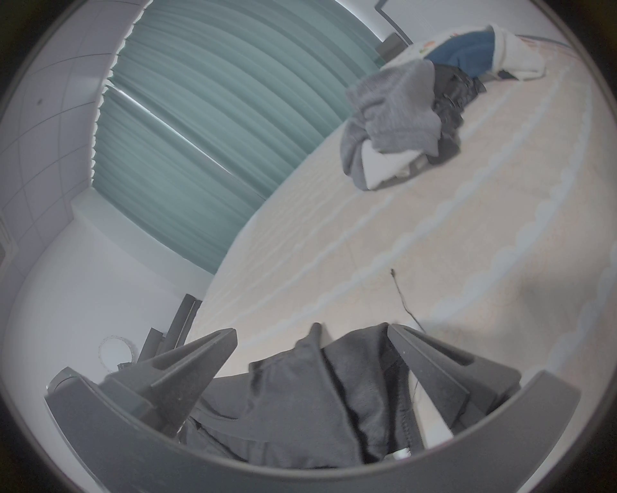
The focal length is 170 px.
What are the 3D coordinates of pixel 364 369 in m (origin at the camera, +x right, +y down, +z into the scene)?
(0.043, 0.094, 0.108)

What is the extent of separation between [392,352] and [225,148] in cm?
171.3

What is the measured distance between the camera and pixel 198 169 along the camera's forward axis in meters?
1.378

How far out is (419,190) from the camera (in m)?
0.177

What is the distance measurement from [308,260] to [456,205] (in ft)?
0.728

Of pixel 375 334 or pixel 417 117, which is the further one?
pixel 417 117

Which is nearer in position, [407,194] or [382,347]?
[382,347]

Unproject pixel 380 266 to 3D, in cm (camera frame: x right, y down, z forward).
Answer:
(7.7, 2.0, 16.8)

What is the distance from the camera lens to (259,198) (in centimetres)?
158.6

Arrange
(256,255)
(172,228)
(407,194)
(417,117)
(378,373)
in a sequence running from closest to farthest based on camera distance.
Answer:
(378,373), (417,117), (407,194), (256,255), (172,228)

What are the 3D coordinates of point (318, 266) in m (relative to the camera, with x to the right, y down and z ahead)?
(0.016, 0.030, 0.253)

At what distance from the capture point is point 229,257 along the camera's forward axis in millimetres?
1138

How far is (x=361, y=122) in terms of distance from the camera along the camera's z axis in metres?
0.249

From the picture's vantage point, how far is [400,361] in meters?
0.099

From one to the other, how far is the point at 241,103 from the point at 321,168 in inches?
44.72

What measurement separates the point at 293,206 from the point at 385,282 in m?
0.458

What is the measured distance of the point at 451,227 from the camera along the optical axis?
0.124 metres

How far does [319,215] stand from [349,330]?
25.3 cm

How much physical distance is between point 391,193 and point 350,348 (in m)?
0.201

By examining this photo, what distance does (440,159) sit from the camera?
6.43 inches

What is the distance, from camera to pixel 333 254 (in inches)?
9.58

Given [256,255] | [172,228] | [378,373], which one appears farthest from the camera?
[172,228]
